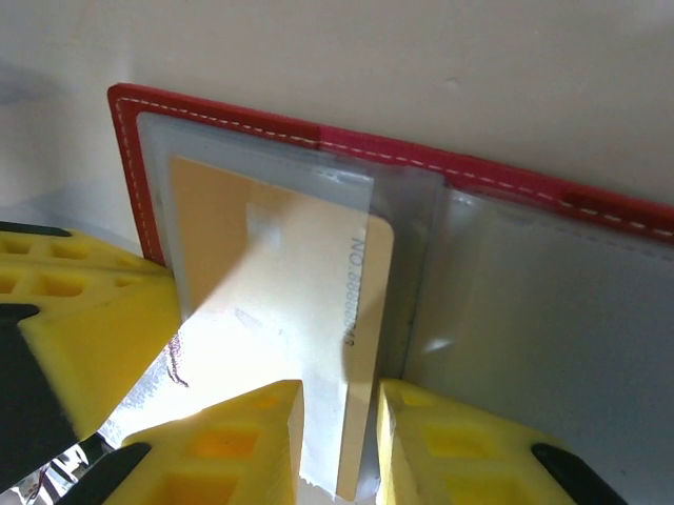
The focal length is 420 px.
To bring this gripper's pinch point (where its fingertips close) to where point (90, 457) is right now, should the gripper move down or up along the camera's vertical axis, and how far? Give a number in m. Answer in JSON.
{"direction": "down", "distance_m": 0.094}

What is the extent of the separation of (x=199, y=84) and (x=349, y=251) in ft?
0.17

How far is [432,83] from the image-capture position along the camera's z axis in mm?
65

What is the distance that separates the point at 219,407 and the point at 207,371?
5.0cm

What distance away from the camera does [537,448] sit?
6.2 cm

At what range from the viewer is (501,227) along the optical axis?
6.5 cm

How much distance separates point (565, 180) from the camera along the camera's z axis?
61mm

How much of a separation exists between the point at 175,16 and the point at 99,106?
4.1 centimetres

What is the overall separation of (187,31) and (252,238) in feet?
0.15

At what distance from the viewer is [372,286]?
0.249 feet

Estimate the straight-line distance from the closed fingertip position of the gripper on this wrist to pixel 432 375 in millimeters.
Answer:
22

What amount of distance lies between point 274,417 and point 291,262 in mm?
30

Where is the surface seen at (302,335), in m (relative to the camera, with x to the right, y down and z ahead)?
(-0.007, 0.018, 0.092)

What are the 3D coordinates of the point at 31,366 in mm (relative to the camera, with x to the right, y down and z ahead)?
(-63, 24, 85)

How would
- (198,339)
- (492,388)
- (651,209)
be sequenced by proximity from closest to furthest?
1. (651,209)
2. (492,388)
3. (198,339)

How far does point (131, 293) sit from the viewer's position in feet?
0.33

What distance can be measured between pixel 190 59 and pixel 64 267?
60 mm

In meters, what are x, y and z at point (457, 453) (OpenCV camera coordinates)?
(0.021, 0.035, 0.072)

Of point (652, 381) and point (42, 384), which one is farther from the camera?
point (42, 384)

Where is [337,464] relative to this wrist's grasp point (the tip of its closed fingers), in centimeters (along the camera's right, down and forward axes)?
(-0.1, 2.0, 1.0)

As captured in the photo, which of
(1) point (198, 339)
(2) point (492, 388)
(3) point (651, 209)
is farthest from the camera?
(1) point (198, 339)

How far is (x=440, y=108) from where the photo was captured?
0.218 feet

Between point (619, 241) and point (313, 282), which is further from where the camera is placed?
point (313, 282)

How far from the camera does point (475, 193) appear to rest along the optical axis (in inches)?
2.59

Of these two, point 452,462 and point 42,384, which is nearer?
point 452,462

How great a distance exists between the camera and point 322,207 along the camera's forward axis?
75 millimetres

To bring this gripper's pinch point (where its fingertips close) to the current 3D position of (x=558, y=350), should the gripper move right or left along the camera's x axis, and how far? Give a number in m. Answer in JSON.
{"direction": "right", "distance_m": 0.036}
